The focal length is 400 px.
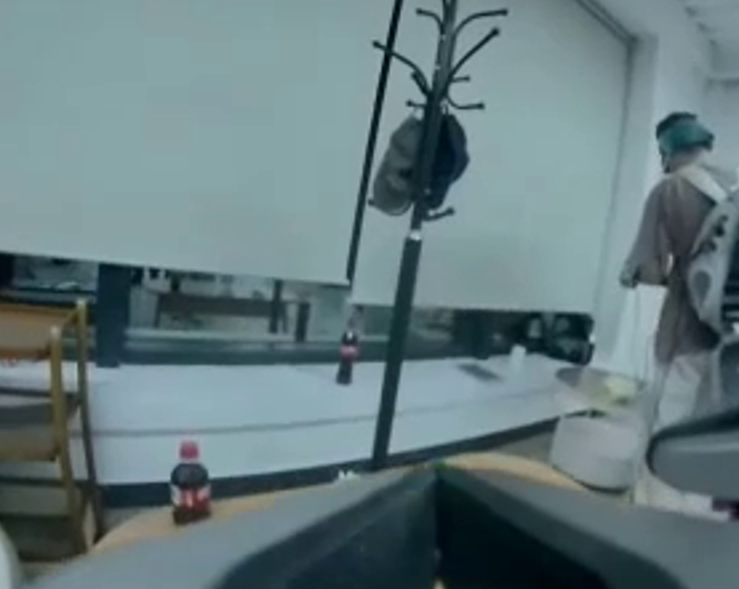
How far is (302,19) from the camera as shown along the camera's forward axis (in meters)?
1.192

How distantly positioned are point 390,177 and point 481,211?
0.780m

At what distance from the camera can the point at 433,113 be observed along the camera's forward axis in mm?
951

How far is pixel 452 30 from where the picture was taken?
92.6cm

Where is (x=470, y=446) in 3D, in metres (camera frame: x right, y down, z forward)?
(0.439, 0.682, 1.698)

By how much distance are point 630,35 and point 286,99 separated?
89.01 inches

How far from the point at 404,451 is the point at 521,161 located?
1393 millimetres

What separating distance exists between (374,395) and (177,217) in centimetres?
89.8

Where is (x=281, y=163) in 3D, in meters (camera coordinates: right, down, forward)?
(-0.296, -0.428, 1.287)

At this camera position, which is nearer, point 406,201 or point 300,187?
point 406,201

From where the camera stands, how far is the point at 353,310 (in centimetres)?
151.3

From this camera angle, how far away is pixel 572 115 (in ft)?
6.047

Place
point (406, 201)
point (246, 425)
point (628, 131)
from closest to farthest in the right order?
point (406, 201) → point (246, 425) → point (628, 131)

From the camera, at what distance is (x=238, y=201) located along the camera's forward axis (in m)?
1.256

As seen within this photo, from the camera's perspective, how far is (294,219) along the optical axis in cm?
135.2

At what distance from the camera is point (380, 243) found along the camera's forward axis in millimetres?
1515

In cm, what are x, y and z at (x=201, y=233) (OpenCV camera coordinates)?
(-53.1, -18.8, 123.0)

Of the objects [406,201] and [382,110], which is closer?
[406,201]

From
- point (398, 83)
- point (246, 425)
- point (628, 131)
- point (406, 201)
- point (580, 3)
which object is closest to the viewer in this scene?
point (406, 201)

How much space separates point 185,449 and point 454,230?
1348mm

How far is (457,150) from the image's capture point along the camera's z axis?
98.1 centimetres

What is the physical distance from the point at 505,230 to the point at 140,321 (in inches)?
61.87

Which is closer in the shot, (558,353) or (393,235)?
(393,235)
